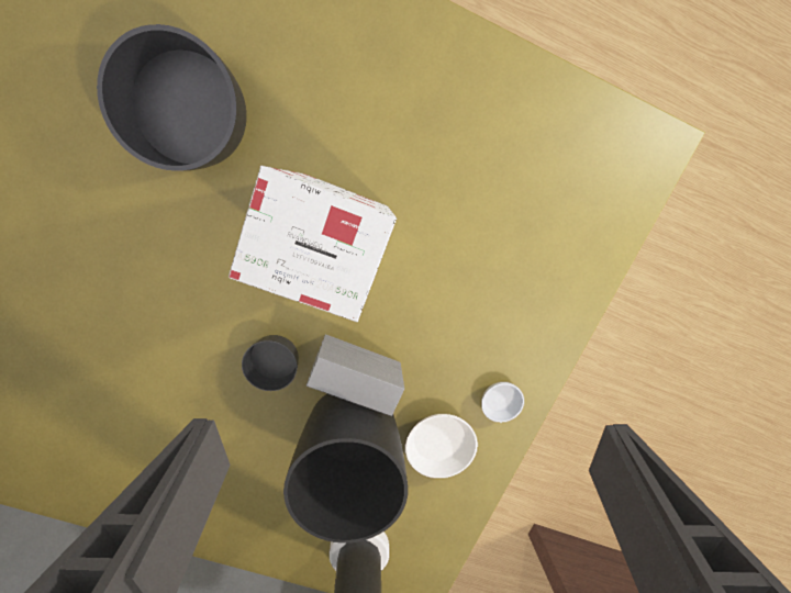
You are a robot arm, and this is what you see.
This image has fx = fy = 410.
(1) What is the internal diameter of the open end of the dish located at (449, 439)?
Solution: About 9.6 cm.
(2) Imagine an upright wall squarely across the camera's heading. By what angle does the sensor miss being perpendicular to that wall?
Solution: About 15 deg.
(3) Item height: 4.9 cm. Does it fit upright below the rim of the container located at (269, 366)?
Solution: No.
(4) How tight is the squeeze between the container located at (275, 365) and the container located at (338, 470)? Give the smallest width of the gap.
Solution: About 4.8 cm.
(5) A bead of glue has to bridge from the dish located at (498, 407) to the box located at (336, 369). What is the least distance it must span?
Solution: About 12.2 cm.
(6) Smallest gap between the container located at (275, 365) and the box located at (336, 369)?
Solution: About 1.9 cm.
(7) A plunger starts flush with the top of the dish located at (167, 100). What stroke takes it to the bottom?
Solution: About 4.7 cm.
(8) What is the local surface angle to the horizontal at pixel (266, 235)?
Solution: About 0 deg.
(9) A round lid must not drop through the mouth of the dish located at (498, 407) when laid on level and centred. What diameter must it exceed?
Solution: About 5.5 cm.
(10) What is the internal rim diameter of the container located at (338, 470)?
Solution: About 12.9 cm.
